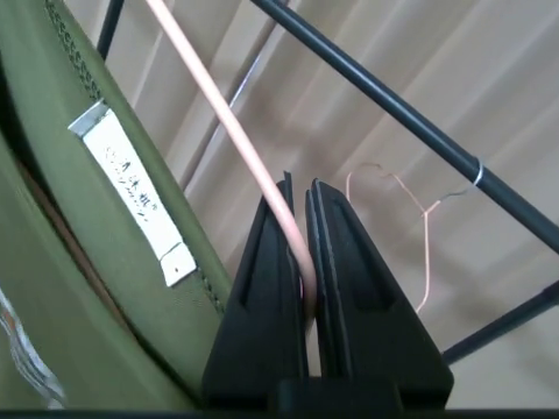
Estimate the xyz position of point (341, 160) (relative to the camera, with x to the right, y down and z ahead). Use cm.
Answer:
(11.7, -9.2, 70.6)

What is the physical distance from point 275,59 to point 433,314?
59.8 centimetres

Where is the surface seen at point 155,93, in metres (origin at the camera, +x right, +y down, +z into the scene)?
(-0.259, -0.243, 0.788)

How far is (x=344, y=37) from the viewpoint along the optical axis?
0.605 meters

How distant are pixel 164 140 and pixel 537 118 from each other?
0.712 meters

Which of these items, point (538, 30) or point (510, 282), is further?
point (510, 282)

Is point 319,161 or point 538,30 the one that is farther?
point 319,161

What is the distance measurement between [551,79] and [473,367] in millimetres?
595

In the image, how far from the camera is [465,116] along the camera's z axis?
1.934 ft

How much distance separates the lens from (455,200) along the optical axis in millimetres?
661

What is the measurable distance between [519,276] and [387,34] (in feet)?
1.585

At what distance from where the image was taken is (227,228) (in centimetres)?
92.3

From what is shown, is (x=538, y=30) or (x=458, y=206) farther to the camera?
(x=458, y=206)

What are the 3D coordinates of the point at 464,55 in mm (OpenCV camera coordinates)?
(269, -224, 548)

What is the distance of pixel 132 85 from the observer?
81.0 centimetres

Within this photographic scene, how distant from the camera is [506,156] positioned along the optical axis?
0.595 meters

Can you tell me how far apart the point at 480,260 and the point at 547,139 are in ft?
0.792

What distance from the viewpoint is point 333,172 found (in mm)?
727

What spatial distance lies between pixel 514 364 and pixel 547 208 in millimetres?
358

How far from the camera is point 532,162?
58.4 cm

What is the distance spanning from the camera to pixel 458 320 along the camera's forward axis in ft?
2.529
